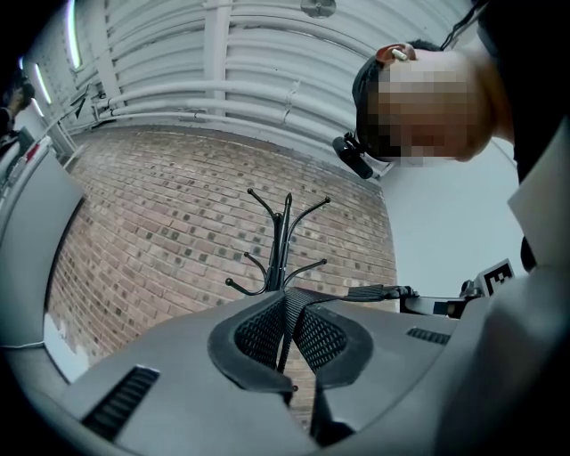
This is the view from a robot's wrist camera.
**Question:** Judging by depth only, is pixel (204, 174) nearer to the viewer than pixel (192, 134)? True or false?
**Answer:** true

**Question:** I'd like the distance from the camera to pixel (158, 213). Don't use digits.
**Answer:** six hundred twenty-one millimetres

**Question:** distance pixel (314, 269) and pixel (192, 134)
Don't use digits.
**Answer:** one thousand five hundred fourteen millimetres

